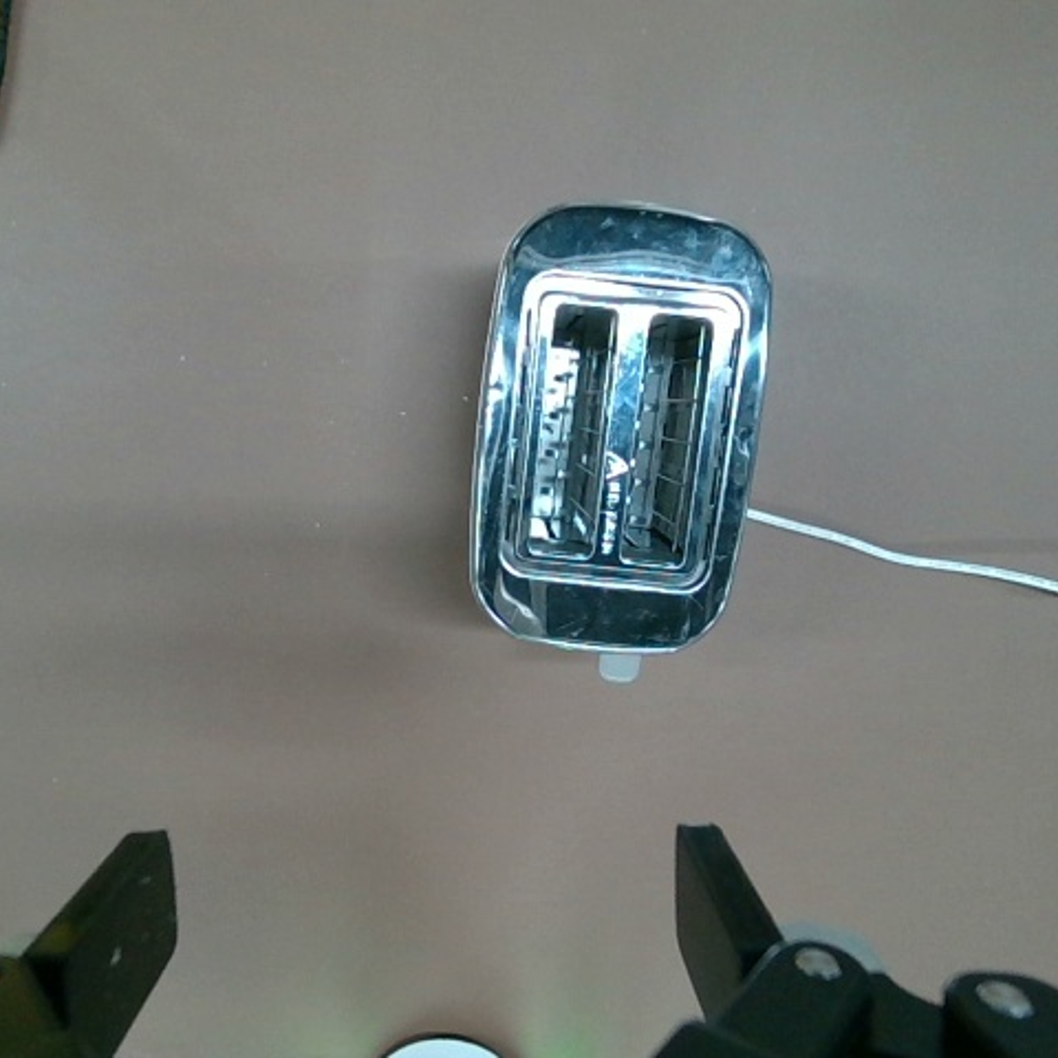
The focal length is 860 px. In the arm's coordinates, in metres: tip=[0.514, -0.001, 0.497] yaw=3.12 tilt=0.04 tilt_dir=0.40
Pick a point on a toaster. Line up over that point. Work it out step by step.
Toaster: pixel (622, 450)
Where the gripper would land: (479, 561)
Error right in the picture ~ 0.081 m
Error up in the picture ~ 0.062 m
Picture right, in the arm's axes = (cos(yaw), sin(yaw)) = (cos(3.12), sin(3.12)) = (-1.000, 0.022)
Picture up, in the arm's axes = (-sin(yaw), cos(yaw)) = (-0.022, -1.000)
Move = error right * picture right + error up * picture up = 0.081 * (-1.000, 0.022) + 0.062 * (-0.022, -1.000) = (-0.082, -0.060) m
New position = tip + move = (0.514, -0.001) + (-0.082, -0.060) = (0.432, -0.061) m
Length of the move = sqrt((-0.082)**2 + (-0.060)**2) = 0.102 m
Lined up to begin with (within 0.02 m)? 0.102 >= 0.02, so no
